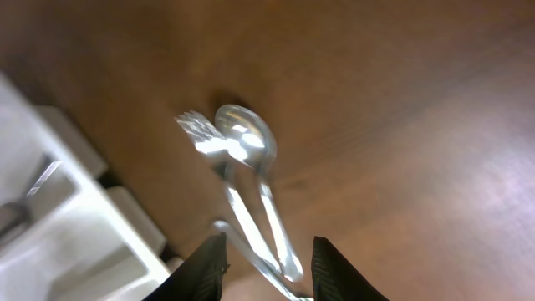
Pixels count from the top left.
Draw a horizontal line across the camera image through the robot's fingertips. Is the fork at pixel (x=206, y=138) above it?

yes

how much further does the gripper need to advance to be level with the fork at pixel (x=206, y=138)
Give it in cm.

about 16.6 centimeters

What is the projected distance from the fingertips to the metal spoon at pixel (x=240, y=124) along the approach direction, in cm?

about 15.6 centimeters

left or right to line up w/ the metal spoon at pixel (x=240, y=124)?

left

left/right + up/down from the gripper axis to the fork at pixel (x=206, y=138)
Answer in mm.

left by 56 millimeters, then down by 26 millimeters

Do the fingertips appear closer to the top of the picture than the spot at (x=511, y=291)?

yes

